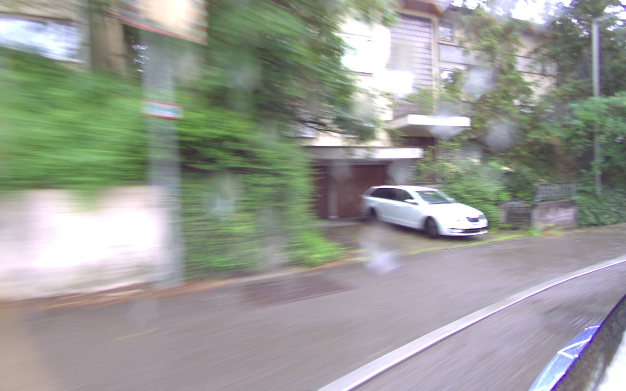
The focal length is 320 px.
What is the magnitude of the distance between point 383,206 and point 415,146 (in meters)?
3.21

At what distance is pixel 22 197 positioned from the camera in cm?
396

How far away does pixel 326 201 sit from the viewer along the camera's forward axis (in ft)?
45.7

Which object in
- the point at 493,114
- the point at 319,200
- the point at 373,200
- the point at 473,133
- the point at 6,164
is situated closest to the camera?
the point at 6,164

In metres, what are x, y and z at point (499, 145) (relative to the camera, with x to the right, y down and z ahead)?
(9.54, -2.24, 16.17)

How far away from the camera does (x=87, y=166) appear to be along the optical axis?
429cm

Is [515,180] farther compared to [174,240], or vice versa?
[515,180]

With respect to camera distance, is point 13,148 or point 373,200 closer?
point 13,148

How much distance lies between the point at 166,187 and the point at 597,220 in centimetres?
1516

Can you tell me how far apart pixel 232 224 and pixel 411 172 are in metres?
9.69

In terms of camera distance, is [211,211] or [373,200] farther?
[373,200]

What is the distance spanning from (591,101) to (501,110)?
126 inches

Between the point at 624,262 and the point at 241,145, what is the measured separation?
8295mm

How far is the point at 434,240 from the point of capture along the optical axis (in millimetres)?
9119

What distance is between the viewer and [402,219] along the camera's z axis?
1068 cm

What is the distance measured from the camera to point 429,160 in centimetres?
1302

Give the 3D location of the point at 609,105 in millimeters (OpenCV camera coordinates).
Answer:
(11690, -3244, 12565)

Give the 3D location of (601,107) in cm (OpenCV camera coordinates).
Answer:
(1070, -298, 1182)

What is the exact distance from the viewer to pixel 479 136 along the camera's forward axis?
56.6ft

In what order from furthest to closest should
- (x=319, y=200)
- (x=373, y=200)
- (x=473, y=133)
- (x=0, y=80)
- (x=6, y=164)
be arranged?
(x=473, y=133) > (x=319, y=200) > (x=373, y=200) > (x=0, y=80) > (x=6, y=164)

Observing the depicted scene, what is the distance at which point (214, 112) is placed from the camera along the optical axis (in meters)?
5.32

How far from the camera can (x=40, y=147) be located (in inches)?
175

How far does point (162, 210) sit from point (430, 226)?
309 inches
